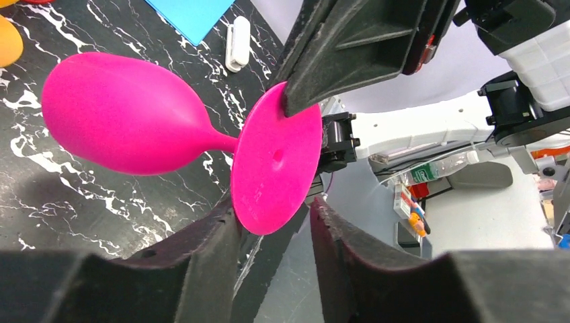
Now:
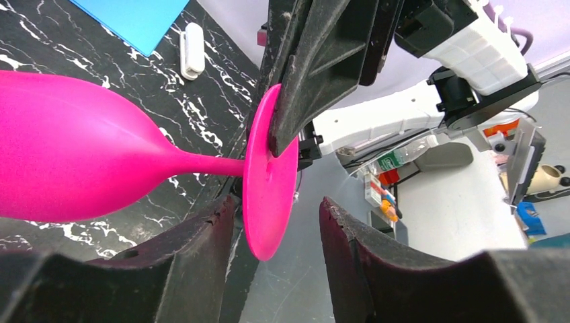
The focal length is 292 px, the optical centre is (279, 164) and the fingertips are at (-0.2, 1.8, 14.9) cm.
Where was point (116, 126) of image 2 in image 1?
[165, 102]
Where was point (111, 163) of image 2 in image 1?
[159, 132]
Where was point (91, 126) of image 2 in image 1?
[145, 100]
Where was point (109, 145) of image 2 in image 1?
[158, 117]
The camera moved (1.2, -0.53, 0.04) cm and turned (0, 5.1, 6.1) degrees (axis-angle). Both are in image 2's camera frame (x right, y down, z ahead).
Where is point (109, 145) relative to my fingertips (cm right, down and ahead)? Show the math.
Match in image 1: (158, 117)
Lens distortion: too large to triangulate
Estimated depth ≈ 13.6 cm
Right of the camera = (x - centre x) × depth / focal length = (109 - 279) × 13.6 / 292 = -7.9 cm
Down from the camera = (y - centre y) × depth / focal length = (145 - 164) × 13.6 / 292 = -0.9 cm
Offset = (right, down, depth) - fingertips = (-7.9, -0.9, 13.6) - (-0.2, 1.8, 14.9) = (-7.7, -2.7, -1.3) cm
Between the fingers? no
